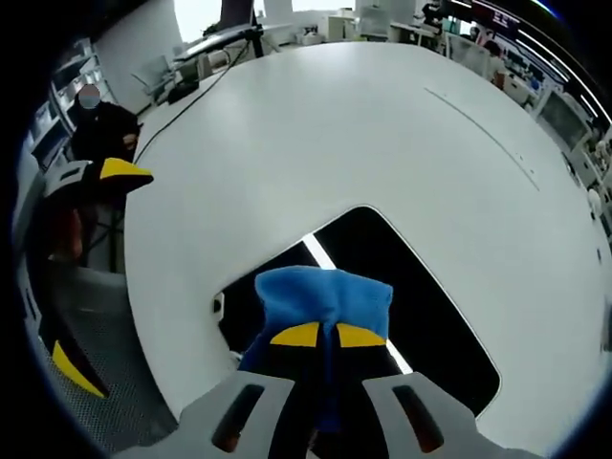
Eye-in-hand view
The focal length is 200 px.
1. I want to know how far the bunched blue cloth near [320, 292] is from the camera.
12.5 cm
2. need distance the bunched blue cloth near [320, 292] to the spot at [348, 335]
4.1 cm
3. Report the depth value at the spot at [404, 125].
23.1 cm
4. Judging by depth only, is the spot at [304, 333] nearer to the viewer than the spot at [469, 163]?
yes
